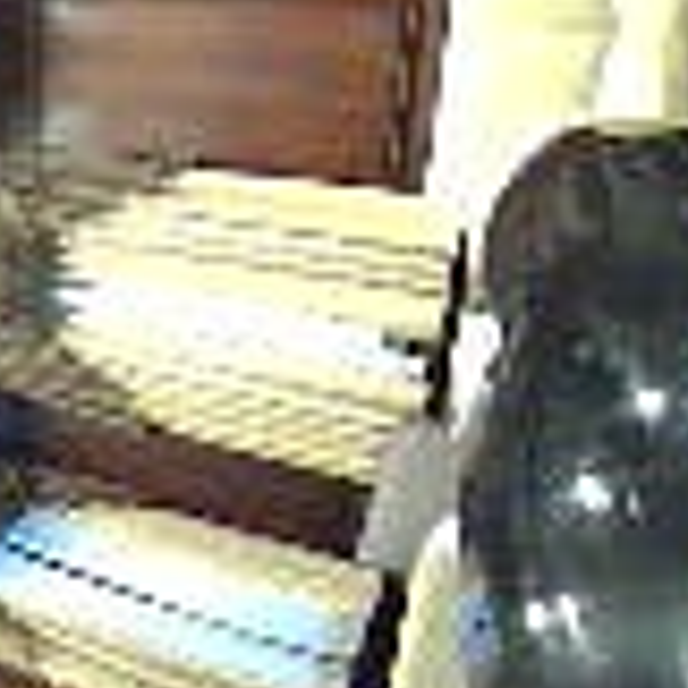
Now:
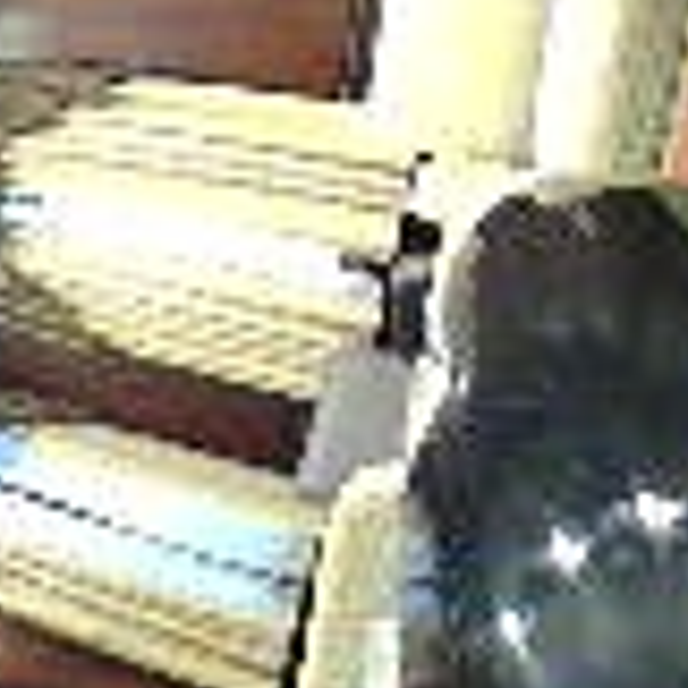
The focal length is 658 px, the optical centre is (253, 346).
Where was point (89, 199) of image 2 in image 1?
[144, 285]
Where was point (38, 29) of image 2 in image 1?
[94, 123]
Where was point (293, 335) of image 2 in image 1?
[351, 419]
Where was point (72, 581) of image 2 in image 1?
[124, 658]
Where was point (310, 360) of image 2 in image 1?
[369, 445]
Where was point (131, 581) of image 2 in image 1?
[182, 659]
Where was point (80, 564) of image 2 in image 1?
[132, 642]
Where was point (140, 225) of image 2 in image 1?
[195, 310]
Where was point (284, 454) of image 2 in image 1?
[342, 538]
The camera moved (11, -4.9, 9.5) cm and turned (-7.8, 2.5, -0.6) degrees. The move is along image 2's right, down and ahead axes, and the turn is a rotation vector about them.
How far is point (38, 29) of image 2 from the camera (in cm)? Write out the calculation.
In image 1: (94, 123)
Lens distortion: too large to triangulate
Depth by eye ≈ 302.5 cm
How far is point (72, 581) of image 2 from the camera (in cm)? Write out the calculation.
In image 1: (124, 658)
Lens distortion: too large to triangulate
Depth by eye ≈ 308.6 cm
